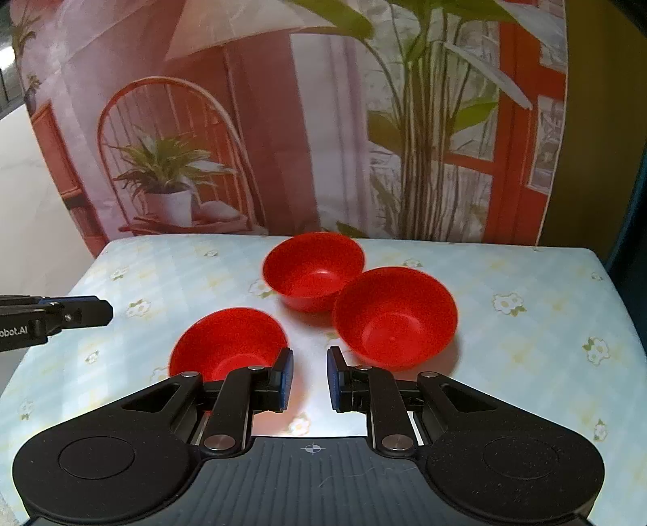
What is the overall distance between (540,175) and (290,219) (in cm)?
44.8

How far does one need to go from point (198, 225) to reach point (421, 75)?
0.52m

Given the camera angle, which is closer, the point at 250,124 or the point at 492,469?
the point at 492,469

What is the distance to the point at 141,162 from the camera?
1.761 ft

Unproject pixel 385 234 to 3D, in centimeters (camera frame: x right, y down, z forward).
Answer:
(12.7, -8.5, 51.8)

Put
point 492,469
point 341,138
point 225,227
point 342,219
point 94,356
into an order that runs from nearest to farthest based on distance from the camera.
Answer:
point 492,469, point 94,356, point 341,138, point 342,219, point 225,227

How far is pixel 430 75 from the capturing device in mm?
307

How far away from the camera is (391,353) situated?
0.29m

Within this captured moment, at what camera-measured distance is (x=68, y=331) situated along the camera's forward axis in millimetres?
369

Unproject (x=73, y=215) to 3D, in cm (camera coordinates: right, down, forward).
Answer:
(-77.1, -21.7, 72.5)

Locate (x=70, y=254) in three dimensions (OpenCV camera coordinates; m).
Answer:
(-0.883, -0.101, 0.830)

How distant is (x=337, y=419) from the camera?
0.820 feet

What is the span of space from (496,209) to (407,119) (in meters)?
0.20

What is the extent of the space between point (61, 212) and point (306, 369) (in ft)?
3.36

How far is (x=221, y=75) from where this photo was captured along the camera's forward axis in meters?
0.38

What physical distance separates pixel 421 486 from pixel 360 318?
0.27 meters

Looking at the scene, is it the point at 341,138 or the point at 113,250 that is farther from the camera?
the point at 113,250

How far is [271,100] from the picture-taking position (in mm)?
396

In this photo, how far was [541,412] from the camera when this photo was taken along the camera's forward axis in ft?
0.67

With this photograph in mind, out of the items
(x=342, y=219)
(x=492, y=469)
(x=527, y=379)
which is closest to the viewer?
(x=492, y=469)

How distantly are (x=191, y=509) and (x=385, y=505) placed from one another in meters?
0.03

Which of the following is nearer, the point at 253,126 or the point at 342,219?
the point at 253,126

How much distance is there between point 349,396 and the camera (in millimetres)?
93
